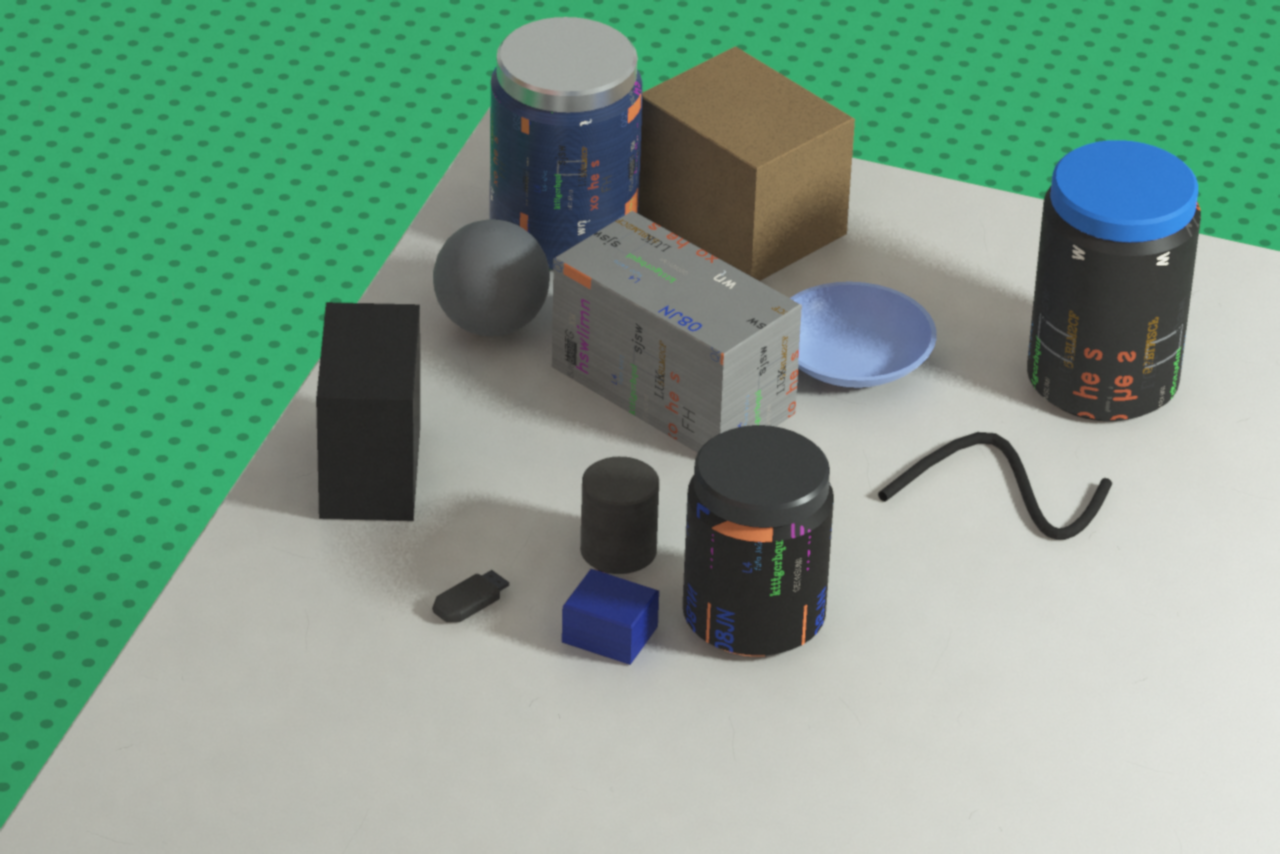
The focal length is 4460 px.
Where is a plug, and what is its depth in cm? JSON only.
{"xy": [469, 596], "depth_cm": 236.0}
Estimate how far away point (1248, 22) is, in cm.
441.3
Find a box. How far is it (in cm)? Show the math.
Location: (368, 411)
Edge pixels: (368, 303), (368, 519)
Size in the image = 519 - 303 = 216 px
Physical size ≈ 11.8 cm
Depth = focal length × physical size / size in the image = 4460 × 11.8 / 216 = 243.6 cm
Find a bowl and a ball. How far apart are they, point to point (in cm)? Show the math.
Bowl: pixel (862, 334), depth ≈ 255.7 cm
Ball: pixel (491, 277), depth ≈ 250.8 cm
Gap in the image plane ≈ 21.3 cm
Depth gap = 255.7 - 250.8 = 4.9 cm
Straight-line distance = √(gap in the image plane² + depth gap²) = √(21.3² + 4.9²) = 21.9 cm
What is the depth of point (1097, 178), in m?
2.449
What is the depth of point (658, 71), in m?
4.317
